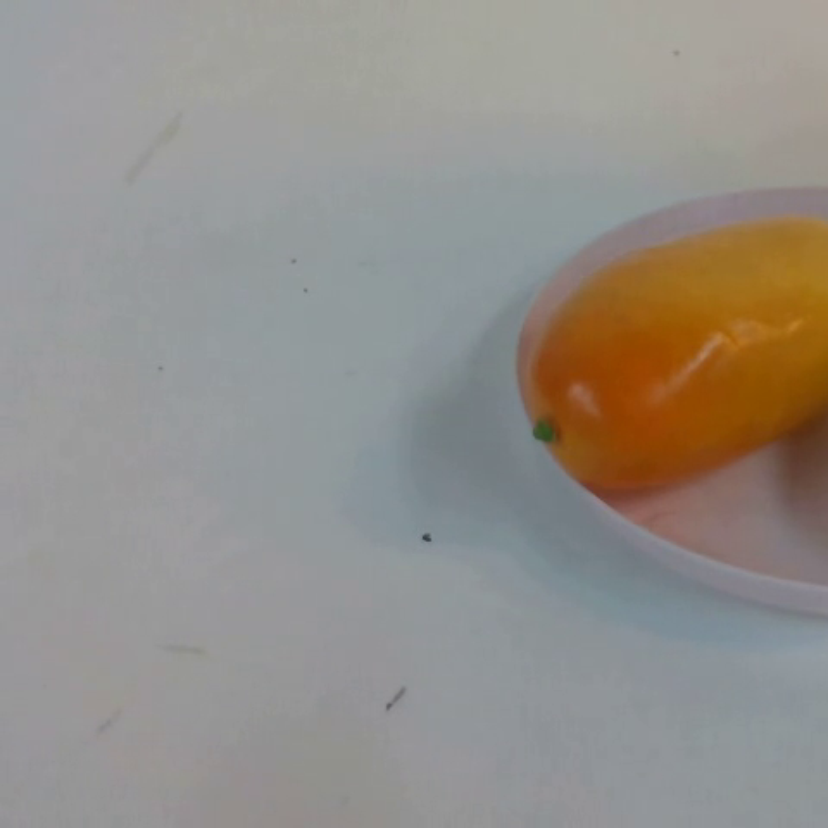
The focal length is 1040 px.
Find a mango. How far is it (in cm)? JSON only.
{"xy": [718, 337], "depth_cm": 26.4}
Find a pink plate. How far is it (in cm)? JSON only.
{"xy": [787, 526], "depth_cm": 28.4}
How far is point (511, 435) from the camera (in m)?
0.32
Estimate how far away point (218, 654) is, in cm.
27.1
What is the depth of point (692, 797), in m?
0.23
